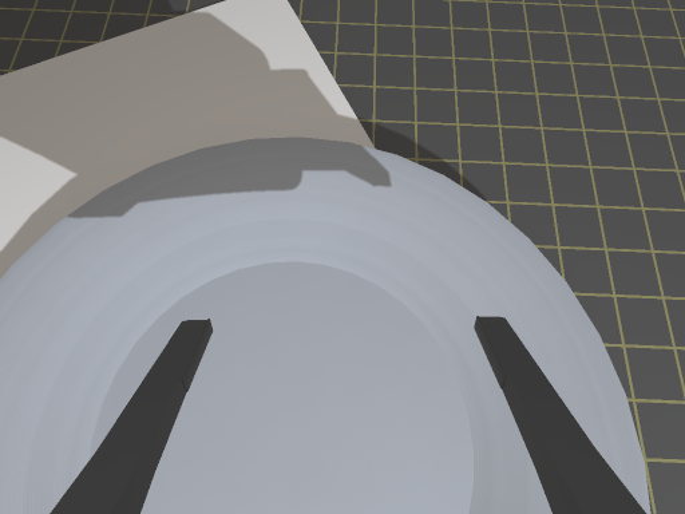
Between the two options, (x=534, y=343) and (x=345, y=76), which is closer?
(x=534, y=343)

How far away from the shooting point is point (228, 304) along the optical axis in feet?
0.521

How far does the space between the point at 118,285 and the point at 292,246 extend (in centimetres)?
7.5

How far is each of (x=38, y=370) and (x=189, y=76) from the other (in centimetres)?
15.9

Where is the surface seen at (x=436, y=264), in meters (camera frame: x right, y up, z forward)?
(0.041, -0.003, 0.159)

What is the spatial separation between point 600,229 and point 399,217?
10.3 centimetres

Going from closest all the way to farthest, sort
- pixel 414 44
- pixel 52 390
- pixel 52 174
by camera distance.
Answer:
pixel 52 390 < pixel 52 174 < pixel 414 44

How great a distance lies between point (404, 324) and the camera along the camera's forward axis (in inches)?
6.19

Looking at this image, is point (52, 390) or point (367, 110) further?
point (367, 110)

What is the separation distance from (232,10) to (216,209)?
0.447 ft

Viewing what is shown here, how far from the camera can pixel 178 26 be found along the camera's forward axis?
0.211 meters

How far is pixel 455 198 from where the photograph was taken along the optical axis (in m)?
0.159

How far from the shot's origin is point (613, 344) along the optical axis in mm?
162

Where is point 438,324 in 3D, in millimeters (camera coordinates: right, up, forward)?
(41, -29, 156)

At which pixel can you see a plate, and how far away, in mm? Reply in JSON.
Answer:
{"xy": [299, 339], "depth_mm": 155}

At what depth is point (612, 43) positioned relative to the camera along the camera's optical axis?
0.214 m

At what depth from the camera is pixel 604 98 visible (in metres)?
0.202

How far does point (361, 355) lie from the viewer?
0.153 metres
